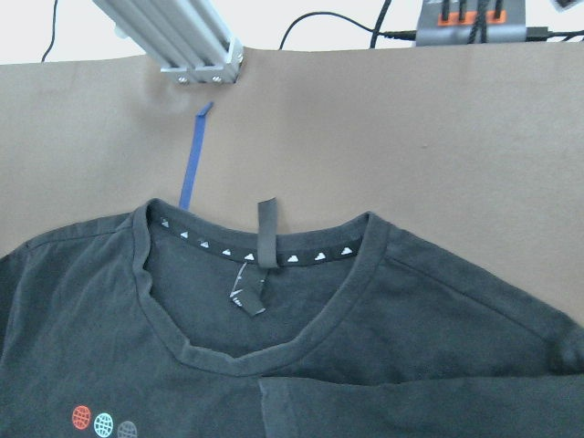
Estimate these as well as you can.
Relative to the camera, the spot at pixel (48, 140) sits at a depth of 413 millimeters.
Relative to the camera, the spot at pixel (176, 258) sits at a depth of 336 millimeters.
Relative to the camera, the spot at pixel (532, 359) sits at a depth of 249 millimeters.
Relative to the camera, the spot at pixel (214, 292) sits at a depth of 319 millimeters.
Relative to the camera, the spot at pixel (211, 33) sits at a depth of 309 millimeters.
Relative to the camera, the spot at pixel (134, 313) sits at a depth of 335 millimeters.
